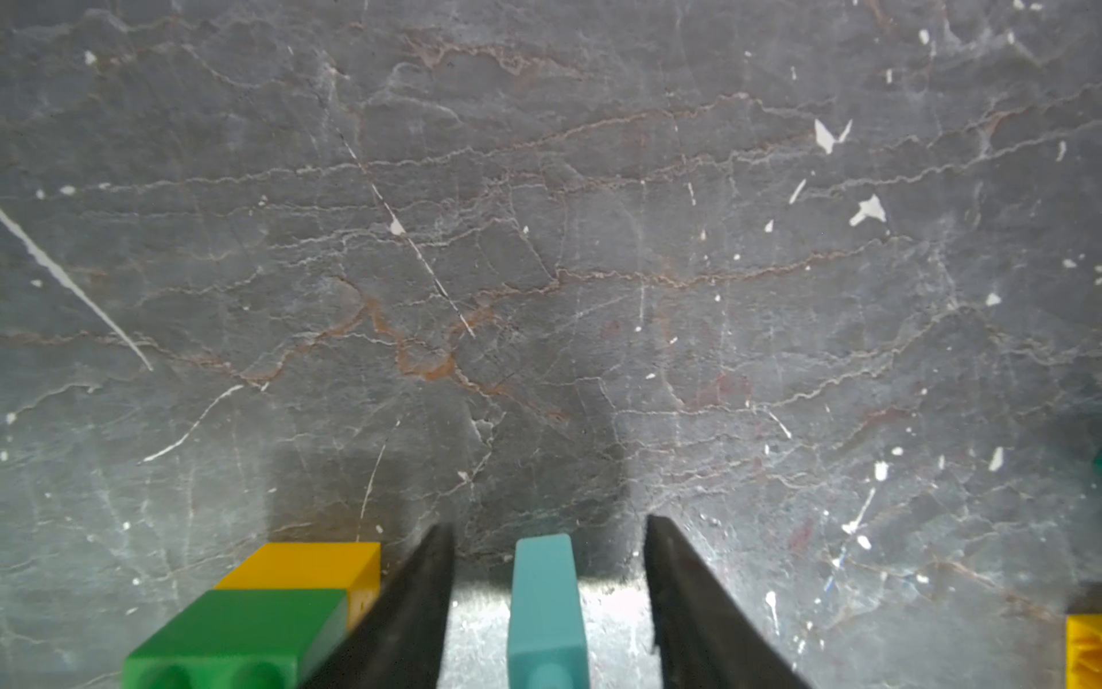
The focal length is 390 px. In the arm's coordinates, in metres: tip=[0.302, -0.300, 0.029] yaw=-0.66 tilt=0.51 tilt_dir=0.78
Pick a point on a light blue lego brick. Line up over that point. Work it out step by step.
Light blue lego brick: pixel (545, 602)
Spot straight below the gripper: (550, 547)
Offset right in the image: about -0.001 m
Offset up in the image: about -0.005 m
Image right, in the arm's axes = (cos(yaw), sin(yaw)) = (cos(-0.66), sin(-0.66)) = (0.790, -0.613)
Image up, in the arm's axes = (-sin(yaw), cos(yaw)) = (0.613, 0.790)
Move = offset right * image right + offset up * image up = -0.001 * (0.790, -0.613) + (-0.005) * (0.613, 0.790) = (-0.004, -0.003) m
Goal = tip + move = (0.302, -0.300) + (-0.004, -0.003) = (0.298, -0.303) m
Length of the move = sqrt((-0.004)^2 + (-0.003)^2) = 0.005 m
Lined up before the move (within 0.02 m)? 0.005 < 0.02, so yes
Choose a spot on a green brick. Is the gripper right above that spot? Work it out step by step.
Green brick: pixel (239, 639)
Spot straight below the gripper: (550, 547)
Offset right in the image: about -0.060 m
Offset up in the image: about -0.005 m
Image right, in the arm's axes = (cos(yaw), sin(yaw)) = (cos(-0.66), sin(-0.66)) = (0.790, -0.613)
Image up, in the arm's axes = (-sin(yaw), cos(yaw)) = (0.613, 0.790)
Move = offset right * image right + offset up * image up = -0.060 * (0.790, -0.613) + (-0.005) * (0.613, 0.790) = (-0.050, 0.033) m
Goal = tip + move = (0.302, -0.300) + (-0.050, 0.033) = (0.252, -0.267) m
Length of the move = sqrt((-0.050)^2 + 0.033^2) = 0.060 m
Lined up (within 0.02 m)? 0.060 >= 0.02, so no
